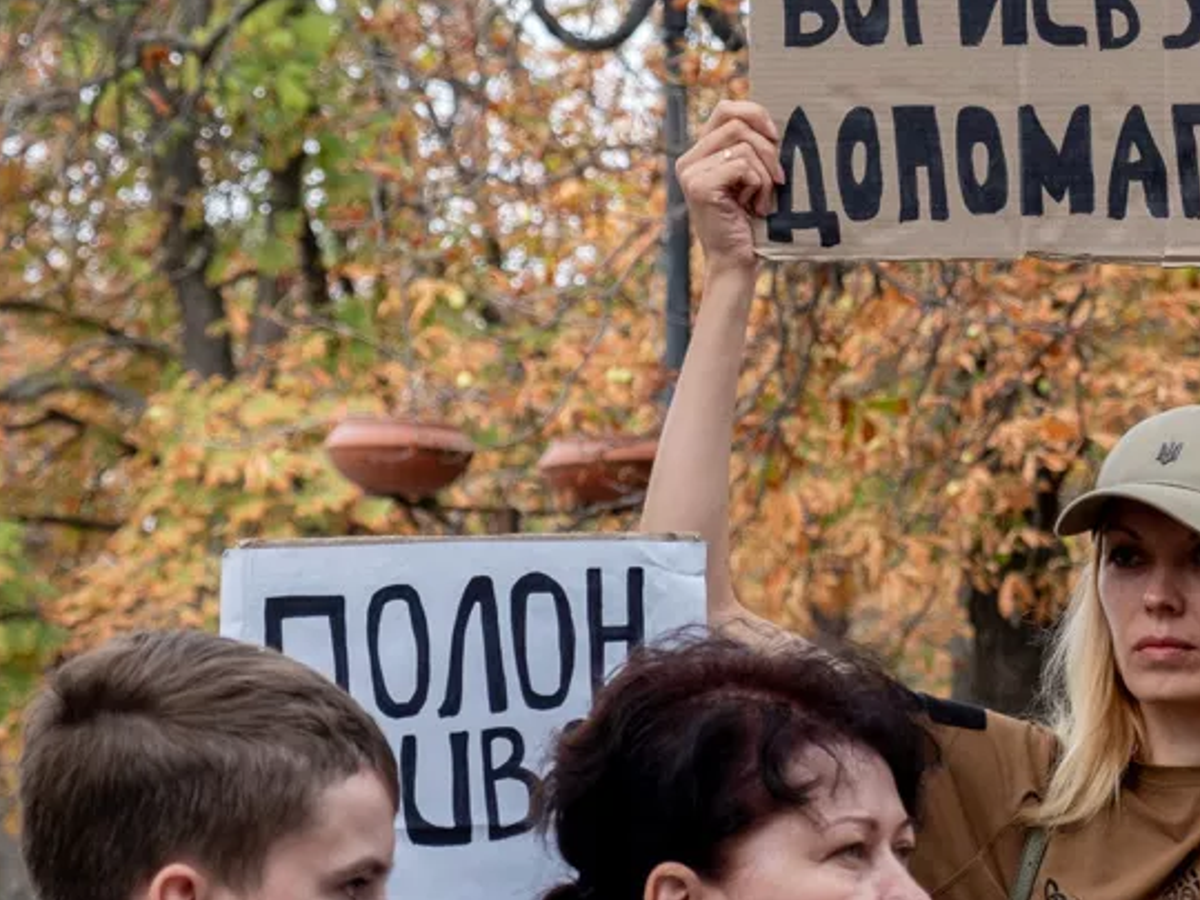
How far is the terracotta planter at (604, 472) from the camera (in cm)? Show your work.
Edge pixels: (538, 471), (651, 472)
Physical size ≈ 33.5 cm
Size in pixels = √((651 - 538)² + (472 - 471)²) = 113 px
Focal length ≈ 3580 px
Depth = focal length · physical size / size in pixels = 3580 · 33.5 / 113 = 1061.3 cm
